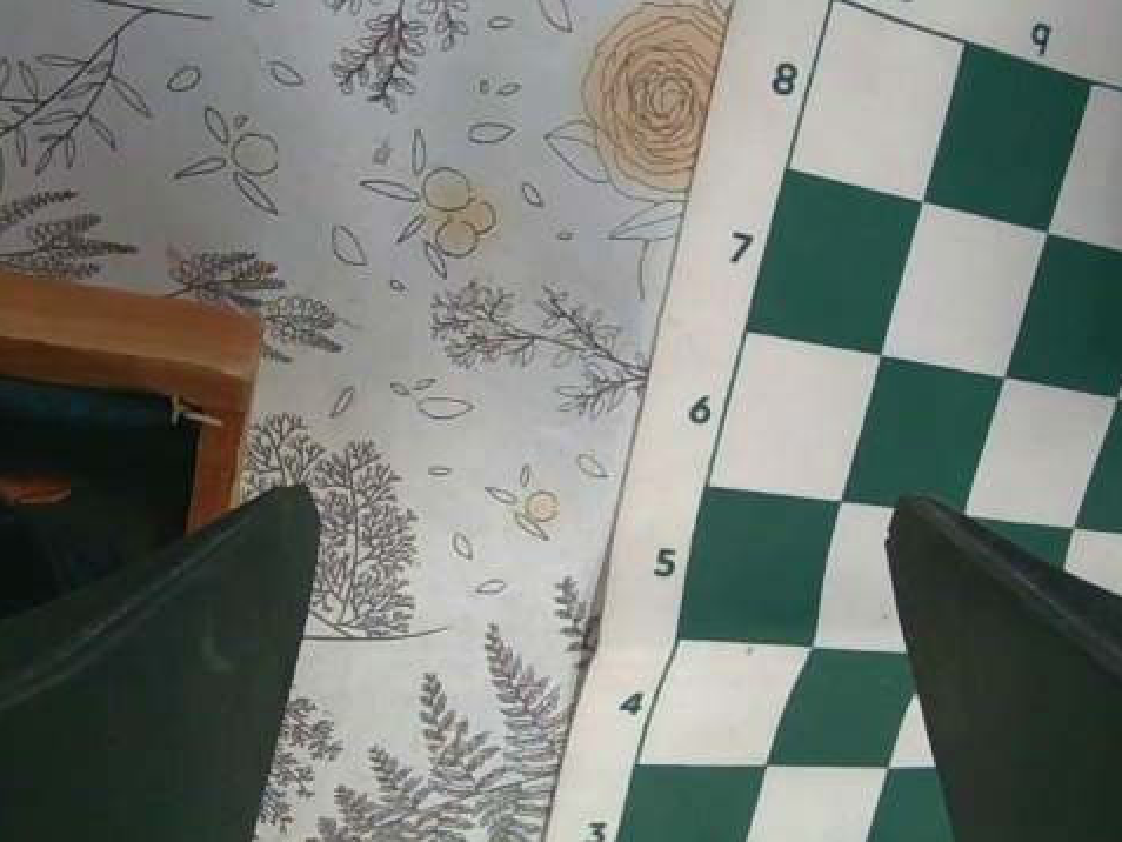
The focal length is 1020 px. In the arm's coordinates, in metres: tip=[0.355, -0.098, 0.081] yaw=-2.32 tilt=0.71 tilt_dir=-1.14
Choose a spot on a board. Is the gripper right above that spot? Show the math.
Board: at (1029, 179)
Going straight down, the gripper lands at: (502, 399)
Offset right in the image ~ 0.128 m
Offset up in the image ~ 0.047 m
Image right, in the arm's axes = (cos(yaw), sin(yaw)) = (cos(-2.32), sin(-2.32)) = (-0.681, -0.732)
Image up, in the arm's axes = (-sin(yaw), cos(yaw)) = (0.732, -0.681)
Move = offset right * image right + offset up * image up = 0.128 * (-0.681, -0.732) + 0.047 * (0.732, -0.681) = (-0.053, -0.126) m
Target = tip + move = (0.355, -0.098) + (-0.053, -0.126) = (0.302, -0.224) m
Distance to move = sqrt((-0.053)**2 + (-0.126)**2) = 0.137 m
Lined up (within 0.02 m)? 0.137 >= 0.02, so no
